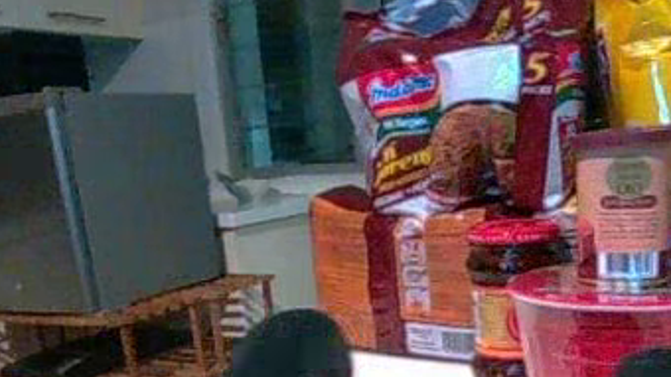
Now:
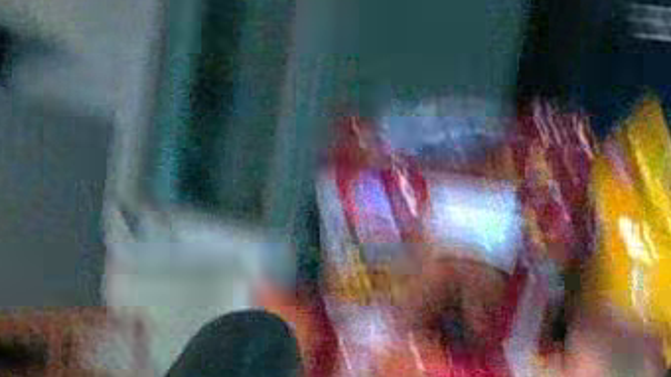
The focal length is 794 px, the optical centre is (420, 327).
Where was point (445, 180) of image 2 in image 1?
[447, 45]
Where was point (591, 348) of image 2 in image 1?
[593, 160]
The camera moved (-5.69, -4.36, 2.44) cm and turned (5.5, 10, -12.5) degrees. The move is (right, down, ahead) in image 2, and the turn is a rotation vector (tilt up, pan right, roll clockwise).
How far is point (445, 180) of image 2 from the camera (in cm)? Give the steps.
Same point in image 1: (447, 45)
Lens distortion: small
Corrected for the turn = (447, 45) rotated by (-5.5, -10, 12.5) degrees = (361, 124)
Parallax in x = 361 - 445 = -84 px
Pixels from centre = 361 - 420 = -59 px
Depth = (focal length · move right - pixels from centre · move ahead) / parallax = (794 · (-5.69) - (-59) · 2.44) / (-84) = (-4517.86 - (-143.96)) / (-84) = -4373.9 / (-84) = 52.1 cm
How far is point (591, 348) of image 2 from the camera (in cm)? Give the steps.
Same point in image 1: (593, 160)
Lens distortion: small
Corrected for the turn = (593, 160) rotated by (-5.5, -10, 12.5) degrees = (474, 266)
Parallax in x = 474 - 591 = -117 px
Pixels from centre = 474 - 420 = 54 px
Depth = (focal length · move right - pixels from centre · move ahead) / parallax = (794 · (-5.69) - 54 · 2.44) / (-117) = (-4517.86 - 131.76) / (-117) = -4649.62 / (-117) = 39.7 cm
